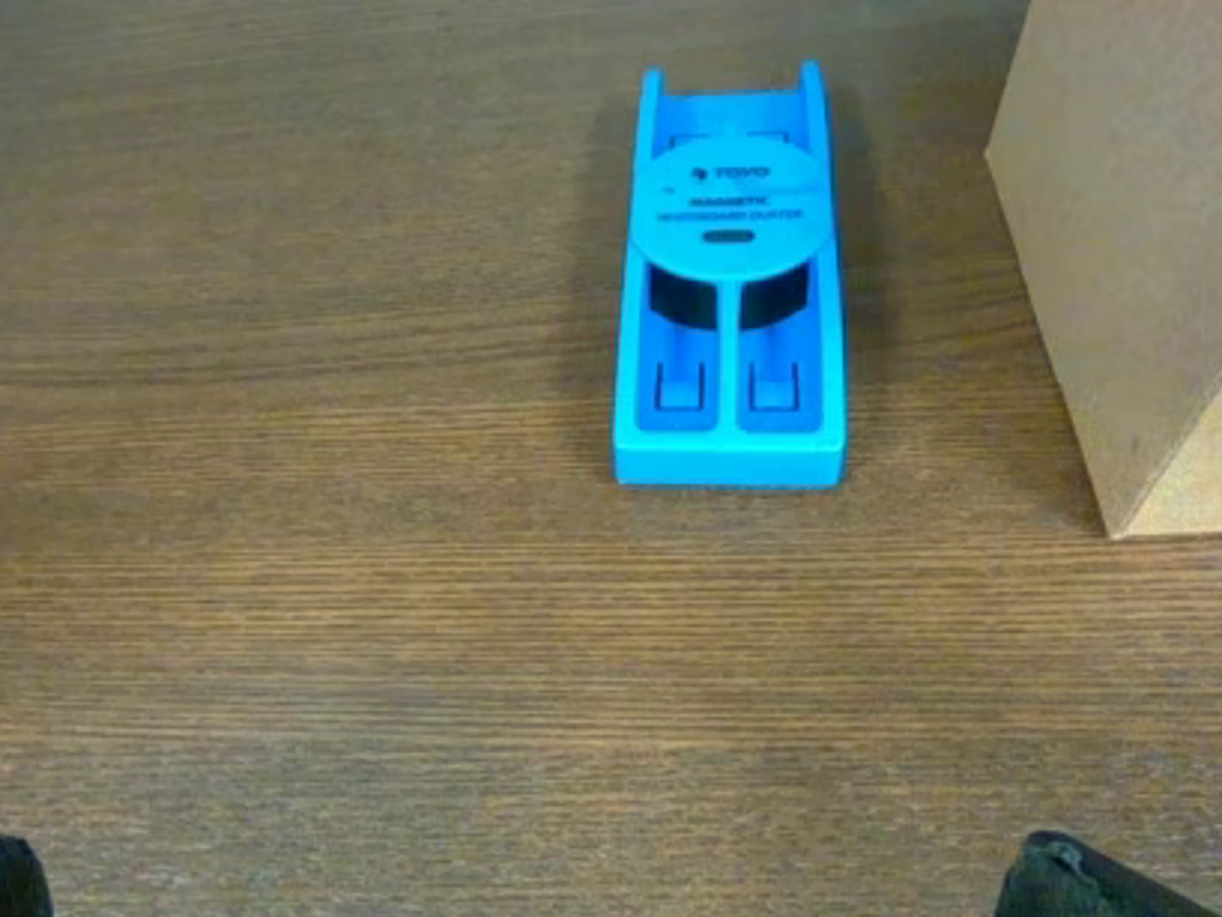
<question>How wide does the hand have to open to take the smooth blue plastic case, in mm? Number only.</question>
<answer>52</answer>
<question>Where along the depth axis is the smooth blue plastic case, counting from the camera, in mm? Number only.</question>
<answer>227</answer>
